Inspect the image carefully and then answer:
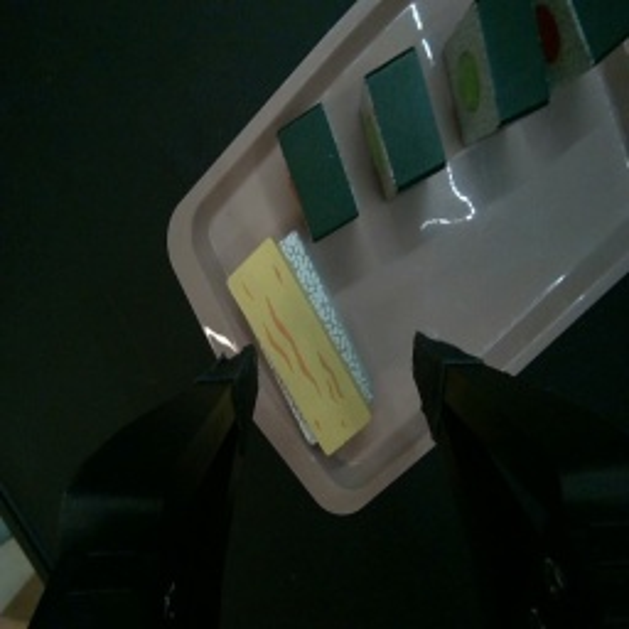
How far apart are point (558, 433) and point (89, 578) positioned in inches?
3.70

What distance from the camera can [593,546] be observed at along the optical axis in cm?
6.9

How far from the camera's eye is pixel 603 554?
0.068 meters

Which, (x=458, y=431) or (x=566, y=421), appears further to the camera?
(x=458, y=431)

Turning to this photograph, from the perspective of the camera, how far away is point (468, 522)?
11.0cm

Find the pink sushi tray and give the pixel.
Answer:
(222, 217)

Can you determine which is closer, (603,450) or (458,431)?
(603,450)

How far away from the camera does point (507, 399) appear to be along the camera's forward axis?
9.3 cm

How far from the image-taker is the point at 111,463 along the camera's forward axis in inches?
3.08

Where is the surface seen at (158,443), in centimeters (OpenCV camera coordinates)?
(-3.4, 2.1, 8.5)

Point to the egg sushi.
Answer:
[308,350]

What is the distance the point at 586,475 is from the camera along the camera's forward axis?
7.1 centimetres

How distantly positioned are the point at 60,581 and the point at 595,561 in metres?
0.096

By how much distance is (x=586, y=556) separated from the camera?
0.068 metres

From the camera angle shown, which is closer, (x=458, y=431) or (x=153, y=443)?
(x=153, y=443)

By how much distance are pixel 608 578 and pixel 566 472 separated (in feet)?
0.044

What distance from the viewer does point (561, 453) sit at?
74 mm

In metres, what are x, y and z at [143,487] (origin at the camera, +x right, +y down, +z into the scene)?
(-0.032, 0.025, 0.073)
